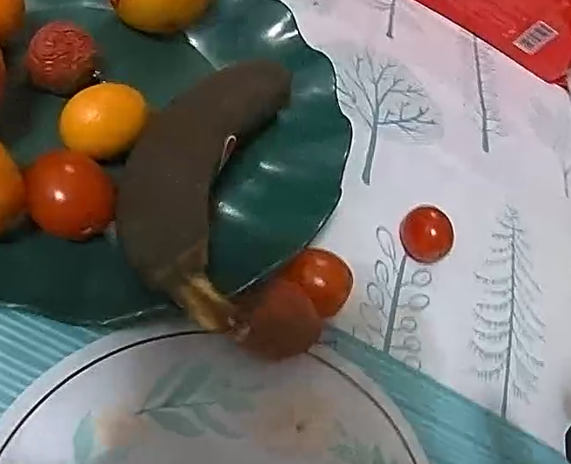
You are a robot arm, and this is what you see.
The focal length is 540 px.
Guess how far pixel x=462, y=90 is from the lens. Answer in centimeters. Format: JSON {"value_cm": 38.8}
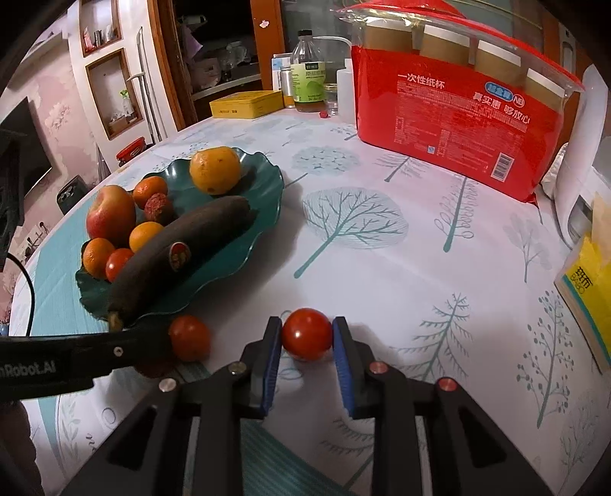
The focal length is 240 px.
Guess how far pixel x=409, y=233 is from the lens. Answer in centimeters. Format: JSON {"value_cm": 18.6}
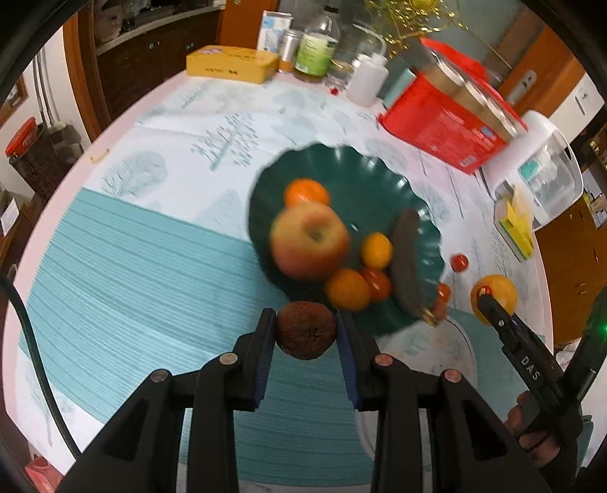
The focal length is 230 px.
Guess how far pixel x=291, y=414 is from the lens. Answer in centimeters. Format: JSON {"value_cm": 17.4}
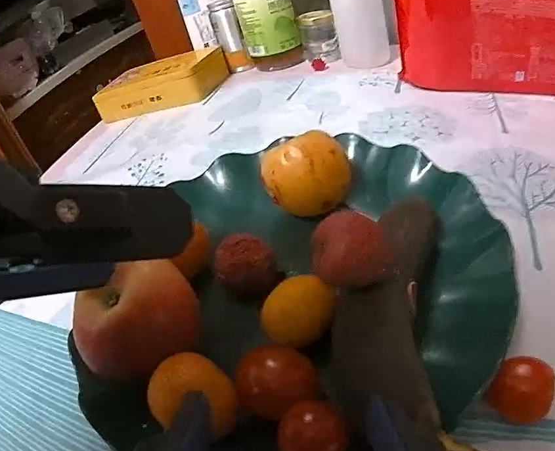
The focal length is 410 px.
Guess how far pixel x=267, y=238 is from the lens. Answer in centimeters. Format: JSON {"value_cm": 25.2}
